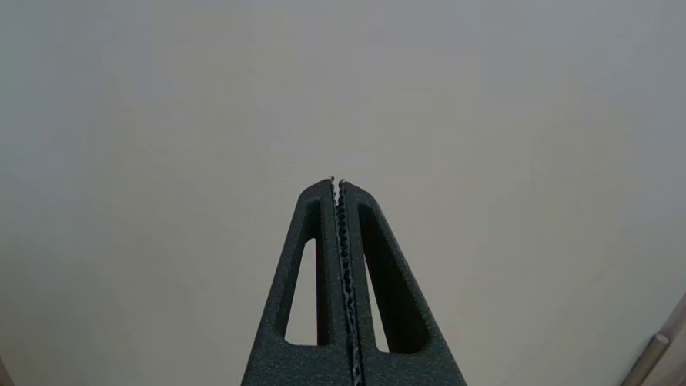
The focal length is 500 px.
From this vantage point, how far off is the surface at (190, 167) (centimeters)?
Around 51.6 centimeters.
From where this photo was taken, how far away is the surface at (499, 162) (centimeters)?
Around 51.5 centimeters.
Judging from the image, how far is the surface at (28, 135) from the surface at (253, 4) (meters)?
Around 0.283 meters.
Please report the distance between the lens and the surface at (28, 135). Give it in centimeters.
Around 49.7 centimeters.
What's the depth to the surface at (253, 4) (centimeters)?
Around 42.7 centimeters.
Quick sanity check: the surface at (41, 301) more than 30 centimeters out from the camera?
Yes.
